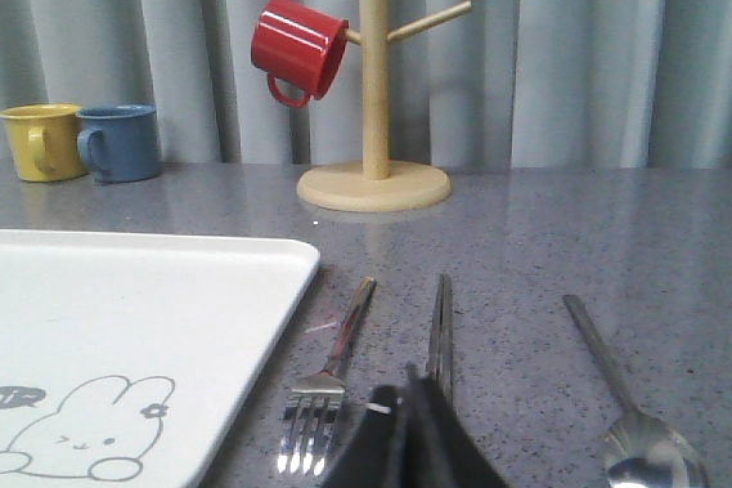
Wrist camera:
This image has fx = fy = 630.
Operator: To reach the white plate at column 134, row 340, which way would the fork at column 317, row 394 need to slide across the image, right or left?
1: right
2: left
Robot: 2: left
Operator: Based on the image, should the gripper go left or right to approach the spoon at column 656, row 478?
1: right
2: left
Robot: 1: right
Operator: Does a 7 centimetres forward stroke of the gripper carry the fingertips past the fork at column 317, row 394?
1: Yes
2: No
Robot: 2: No
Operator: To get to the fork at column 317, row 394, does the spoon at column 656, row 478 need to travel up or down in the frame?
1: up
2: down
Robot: 1: up
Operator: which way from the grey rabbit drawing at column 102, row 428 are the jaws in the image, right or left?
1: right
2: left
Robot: 1: right
